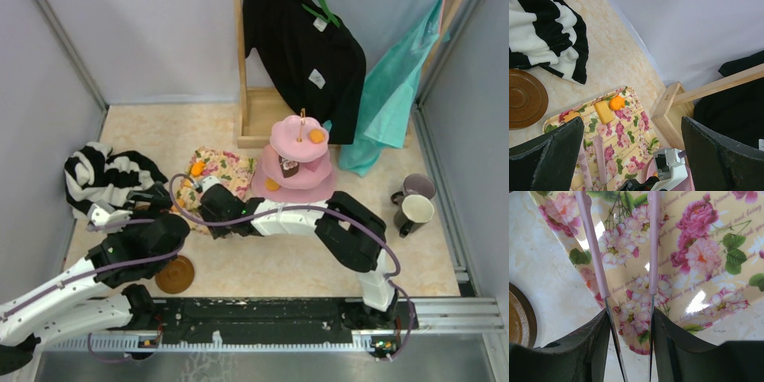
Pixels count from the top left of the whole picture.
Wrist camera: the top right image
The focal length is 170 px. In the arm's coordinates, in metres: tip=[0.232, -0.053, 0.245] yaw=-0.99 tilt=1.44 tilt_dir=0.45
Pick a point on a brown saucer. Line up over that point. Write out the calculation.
Brown saucer: pixel (510, 98)
Going straight down, the gripper lands at: (531, 154)
Gap right in the picture ≈ -0.058 m
Gap up in the picture ≈ 0.083 m
Picture right, in the arm's axes = (cos(yaw), sin(yaw)) = (cos(-0.99), sin(-0.99)) = (0.549, -0.836)
Picture up, in the arm's axes = (-sin(yaw), cos(yaw)) = (0.836, 0.549)
Move = gap right × picture right + gap up × picture up = -0.058 × (0.549, -0.836) + 0.083 × (0.836, 0.549) = (0.038, 0.094) m
Goal = tip + move = (0.232, -0.053) + (0.038, 0.094) = (0.270, 0.041) m
Length of the move = √(0.038² + 0.094²) = 0.101 m
Lined up before moving (within 0.02 m)? 0.101 ≥ 0.02, so no
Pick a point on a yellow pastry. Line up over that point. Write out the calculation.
Yellow pastry: pixel (604, 111)
Going straight down, the gripper lands at: (531, 154)
Gap right in the picture ≈ 0.132 m
Gap up in the picture ≈ 0.118 m
Picture right, in the arm's axes = (cos(yaw), sin(yaw)) = (cos(-0.99), sin(-0.99)) = (0.549, -0.836)
Picture up, in the arm's axes = (-sin(yaw), cos(yaw)) = (0.836, 0.549)
Move = gap right × picture right + gap up × picture up = 0.132 × (0.549, -0.836) + 0.118 × (0.836, 0.549) = (0.171, -0.046) m
Goal = tip + move = (0.232, -0.053) + (0.171, -0.046) = (0.403, -0.099) m
Length of the move = √(0.171² + (-0.046)²) = 0.177 m
Lined up before moving (within 0.02 m)? 0.177 ≥ 0.02, so no
